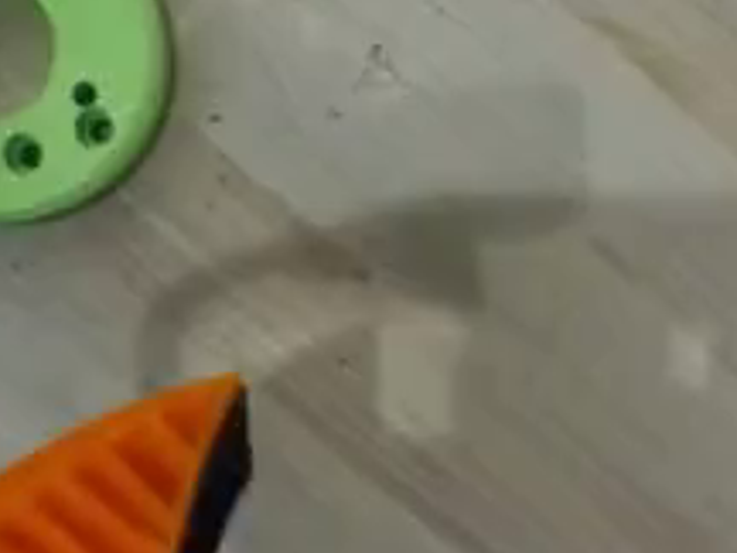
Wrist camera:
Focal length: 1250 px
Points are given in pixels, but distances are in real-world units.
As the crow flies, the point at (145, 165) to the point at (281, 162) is 37 millimetres.
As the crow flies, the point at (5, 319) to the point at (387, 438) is 111 millimetres.
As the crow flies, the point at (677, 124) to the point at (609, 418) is 87 millimetres.
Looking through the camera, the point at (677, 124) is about 354 millimetres away.
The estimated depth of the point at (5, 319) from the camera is 356 millimetres.
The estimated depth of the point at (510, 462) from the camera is 359 millimetres.
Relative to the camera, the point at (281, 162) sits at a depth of 354 millimetres.
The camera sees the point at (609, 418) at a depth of 358 millimetres.
